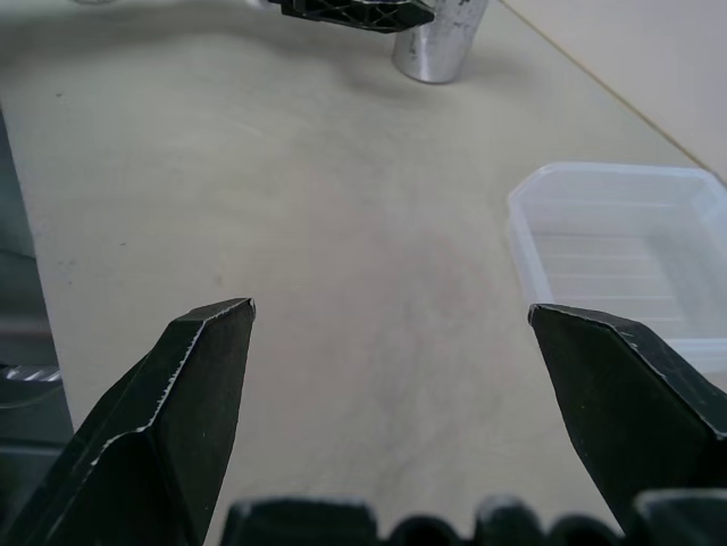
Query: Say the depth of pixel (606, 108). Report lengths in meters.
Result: 0.334 m.
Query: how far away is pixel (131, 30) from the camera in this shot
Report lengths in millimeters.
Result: 303 mm.
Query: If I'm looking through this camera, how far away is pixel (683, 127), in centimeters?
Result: 33.2 cm.
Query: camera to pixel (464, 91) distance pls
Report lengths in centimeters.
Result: 32.1 cm.
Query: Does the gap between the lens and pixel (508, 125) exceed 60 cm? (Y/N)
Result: N.
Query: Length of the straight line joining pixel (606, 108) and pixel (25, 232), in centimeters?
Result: 37.7 cm.
